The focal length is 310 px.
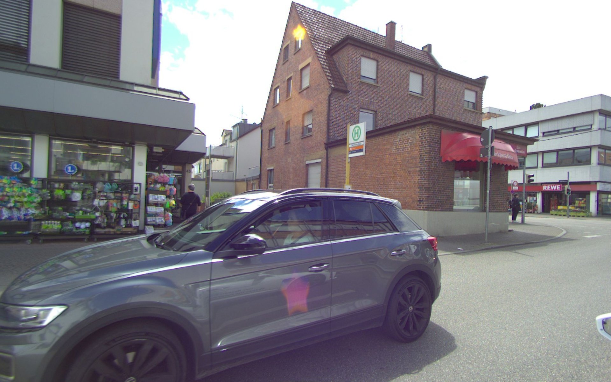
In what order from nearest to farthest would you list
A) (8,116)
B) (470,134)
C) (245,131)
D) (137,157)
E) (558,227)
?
(8,116) → (137,157) → (470,134) → (558,227) → (245,131)

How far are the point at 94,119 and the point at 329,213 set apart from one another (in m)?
7.10

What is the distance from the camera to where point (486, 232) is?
40.4ft

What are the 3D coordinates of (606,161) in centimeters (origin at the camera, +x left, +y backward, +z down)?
(-3328, -3487, -337)

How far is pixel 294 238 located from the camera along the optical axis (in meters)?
4.23

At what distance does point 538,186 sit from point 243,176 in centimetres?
3488

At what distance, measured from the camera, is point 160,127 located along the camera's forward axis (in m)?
8.23

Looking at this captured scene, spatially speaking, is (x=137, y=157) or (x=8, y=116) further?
(x=137, y=157)

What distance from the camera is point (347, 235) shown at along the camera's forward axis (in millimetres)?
3387

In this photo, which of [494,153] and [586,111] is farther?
[586,111]

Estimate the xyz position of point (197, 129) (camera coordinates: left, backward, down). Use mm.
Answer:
(4668, -13261, -2579)

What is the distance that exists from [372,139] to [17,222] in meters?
12.0

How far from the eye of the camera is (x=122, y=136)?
8.12 meters

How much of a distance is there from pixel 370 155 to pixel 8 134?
1212 cm

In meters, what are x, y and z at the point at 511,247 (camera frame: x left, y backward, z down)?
(-6.17, -9.50, 1.57)

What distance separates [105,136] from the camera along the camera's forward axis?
26.7ft

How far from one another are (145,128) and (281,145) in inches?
576

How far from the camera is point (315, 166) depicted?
18311mm

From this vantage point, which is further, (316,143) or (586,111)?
(586,111)

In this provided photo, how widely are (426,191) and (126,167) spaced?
9.68 meters

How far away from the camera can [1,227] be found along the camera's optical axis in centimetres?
742

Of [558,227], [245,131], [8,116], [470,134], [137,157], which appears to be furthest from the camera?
[245,131]

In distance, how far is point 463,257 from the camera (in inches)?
312
